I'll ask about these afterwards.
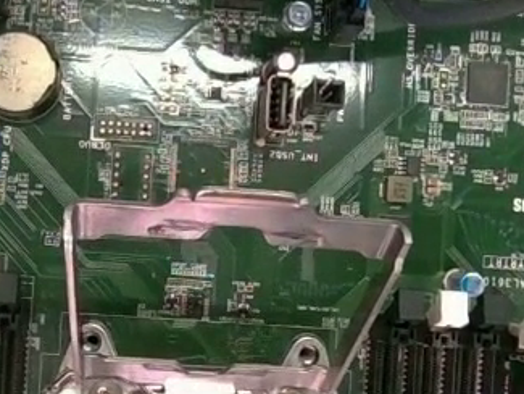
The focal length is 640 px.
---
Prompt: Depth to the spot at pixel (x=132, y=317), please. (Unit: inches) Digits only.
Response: 6.2

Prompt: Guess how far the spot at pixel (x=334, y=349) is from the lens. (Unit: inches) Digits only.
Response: 6.5

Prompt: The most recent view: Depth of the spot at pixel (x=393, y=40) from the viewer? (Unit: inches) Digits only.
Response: 7.1

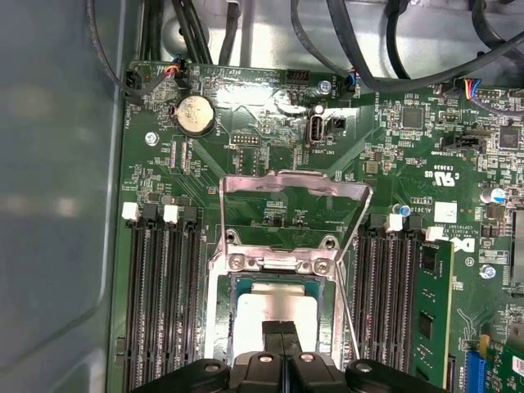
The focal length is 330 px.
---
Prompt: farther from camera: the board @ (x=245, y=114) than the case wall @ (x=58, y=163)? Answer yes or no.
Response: Yes.

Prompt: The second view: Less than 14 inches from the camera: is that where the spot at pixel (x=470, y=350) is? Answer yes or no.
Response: Yes.

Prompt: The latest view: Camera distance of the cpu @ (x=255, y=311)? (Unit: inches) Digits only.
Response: 6.8

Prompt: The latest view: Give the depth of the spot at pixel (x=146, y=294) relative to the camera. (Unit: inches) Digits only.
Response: 6.9

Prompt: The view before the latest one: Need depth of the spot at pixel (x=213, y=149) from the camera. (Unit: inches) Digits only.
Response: 6.6

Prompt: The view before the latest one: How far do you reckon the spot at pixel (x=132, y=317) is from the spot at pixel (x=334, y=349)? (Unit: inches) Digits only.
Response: 2.1

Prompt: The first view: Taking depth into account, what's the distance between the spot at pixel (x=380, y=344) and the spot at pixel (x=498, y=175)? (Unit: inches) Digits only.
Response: 2.2

